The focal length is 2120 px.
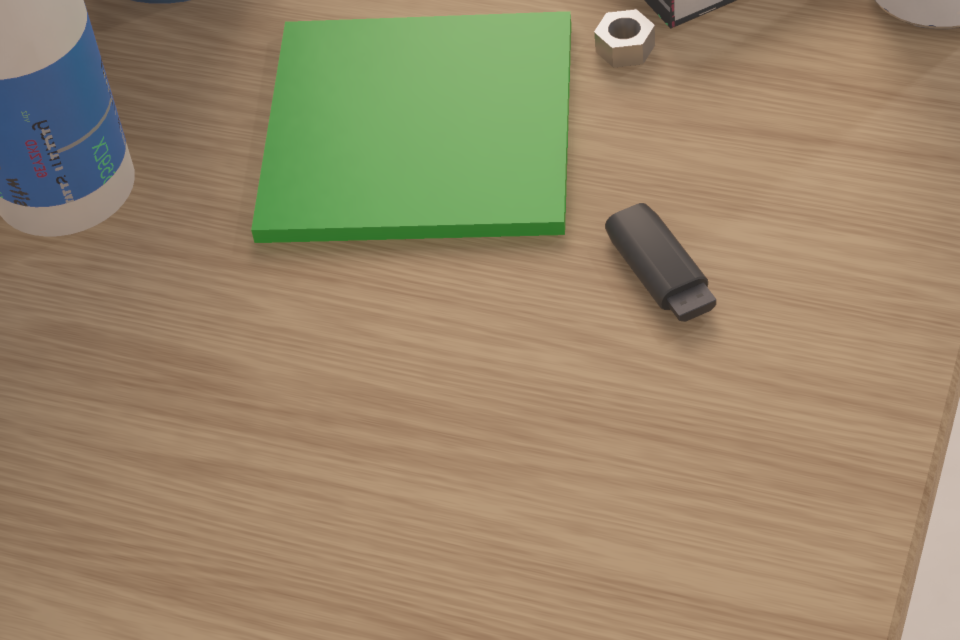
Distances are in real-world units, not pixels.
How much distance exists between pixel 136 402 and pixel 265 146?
0.116 meters

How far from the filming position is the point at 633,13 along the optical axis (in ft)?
2.567

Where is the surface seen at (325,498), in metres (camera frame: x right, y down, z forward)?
(-0.048, 0.056, 0.662)

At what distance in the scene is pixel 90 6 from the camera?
2.721 feet

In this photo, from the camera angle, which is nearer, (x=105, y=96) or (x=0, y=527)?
(x=0, y=527)

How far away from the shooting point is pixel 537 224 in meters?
0.723

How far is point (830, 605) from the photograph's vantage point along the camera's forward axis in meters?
0.620

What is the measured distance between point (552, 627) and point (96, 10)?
1.114ft

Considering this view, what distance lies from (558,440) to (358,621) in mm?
88

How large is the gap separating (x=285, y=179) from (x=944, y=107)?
0.234 m

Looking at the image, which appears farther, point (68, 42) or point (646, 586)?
point (68, 42)

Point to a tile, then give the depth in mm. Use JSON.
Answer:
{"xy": [418, 129], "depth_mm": 758}

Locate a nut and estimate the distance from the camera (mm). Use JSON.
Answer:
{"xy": [621, 29], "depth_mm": 786}

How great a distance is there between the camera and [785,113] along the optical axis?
0.755 metres

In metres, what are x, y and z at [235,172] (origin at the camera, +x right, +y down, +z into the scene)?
(-0.088, -0.053, 0.761)

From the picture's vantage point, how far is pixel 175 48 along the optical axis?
2.652 ft

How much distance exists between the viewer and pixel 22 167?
722 millimetres

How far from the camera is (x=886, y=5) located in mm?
777

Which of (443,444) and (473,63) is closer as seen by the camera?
(443,444)
